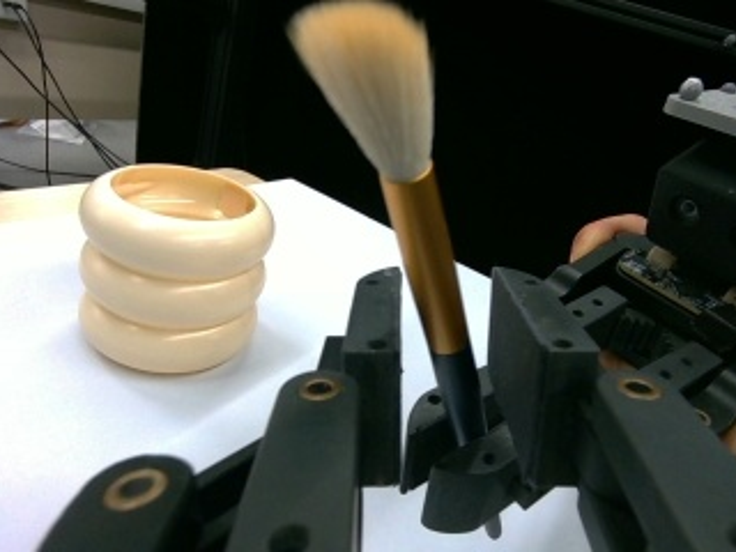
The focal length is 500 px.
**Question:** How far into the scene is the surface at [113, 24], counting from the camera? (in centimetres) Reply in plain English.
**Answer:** The distance from the camera to the surface at [113, 24] is 153.8 cm.

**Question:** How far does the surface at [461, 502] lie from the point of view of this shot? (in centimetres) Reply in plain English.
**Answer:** In this image, the depth of the surface at [461, 502] is roughly 10.6 cm.

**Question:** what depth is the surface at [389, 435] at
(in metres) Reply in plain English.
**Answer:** The range from the camera to the surface at [389, 435] is 0.076 m.

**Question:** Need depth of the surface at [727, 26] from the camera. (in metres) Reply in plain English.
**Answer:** From the lens, the surface at [727, 26] is about 0.749 m away.

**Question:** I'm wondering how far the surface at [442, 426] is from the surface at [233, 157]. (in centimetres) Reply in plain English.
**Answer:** In the real scene, the surface at [233, 157] and the surface at [442, 426] are separated by 144.0 cm, point to point.

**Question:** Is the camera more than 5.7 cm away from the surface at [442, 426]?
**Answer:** Yes

